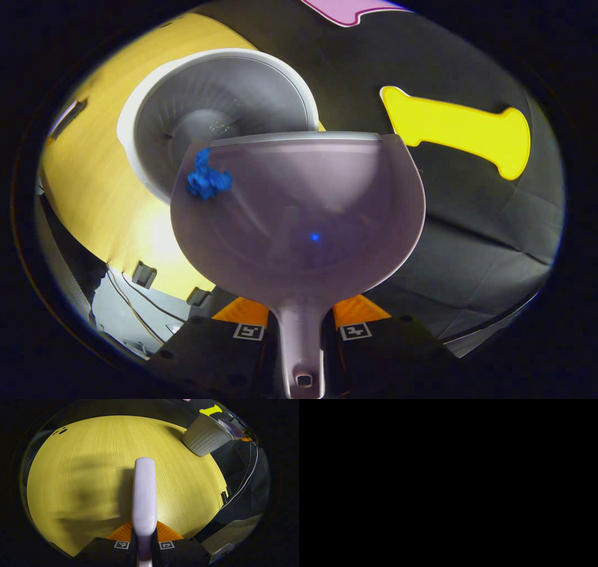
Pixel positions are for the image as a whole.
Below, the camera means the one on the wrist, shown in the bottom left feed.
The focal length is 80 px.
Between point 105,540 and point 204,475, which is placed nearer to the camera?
point 105,540

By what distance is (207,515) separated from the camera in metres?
0.23

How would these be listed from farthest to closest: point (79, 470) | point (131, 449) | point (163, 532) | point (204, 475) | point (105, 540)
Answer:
1. point (204, 475)
2. point (131, 449)
3. point (79, 470)
4. point (163, 532)
5. point (105, 540)

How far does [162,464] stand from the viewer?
0.24 m

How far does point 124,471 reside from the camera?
0.614 feet

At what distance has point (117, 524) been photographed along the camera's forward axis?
0.456 ft

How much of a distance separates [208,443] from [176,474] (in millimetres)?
244

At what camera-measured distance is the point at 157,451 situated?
250 mm

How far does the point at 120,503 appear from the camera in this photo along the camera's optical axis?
159mm

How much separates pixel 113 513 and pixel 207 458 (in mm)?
559

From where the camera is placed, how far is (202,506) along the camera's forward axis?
0.24m

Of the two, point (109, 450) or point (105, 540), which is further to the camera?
point (109, 450)

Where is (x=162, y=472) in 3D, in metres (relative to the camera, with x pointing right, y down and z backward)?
(0.036, -0.031, -0.224)

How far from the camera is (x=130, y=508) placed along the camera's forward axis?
161 mm

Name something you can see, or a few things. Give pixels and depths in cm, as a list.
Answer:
- yellow wood-grain counter (81, 471): 14.6 cm
- lilac broom handle (144, 492): 11.5 cm

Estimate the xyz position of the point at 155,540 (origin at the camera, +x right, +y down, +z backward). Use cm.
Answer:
(0.9, 8.3, -8.2)

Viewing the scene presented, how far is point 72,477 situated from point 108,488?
0.10 metres

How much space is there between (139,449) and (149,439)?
3.34 inches
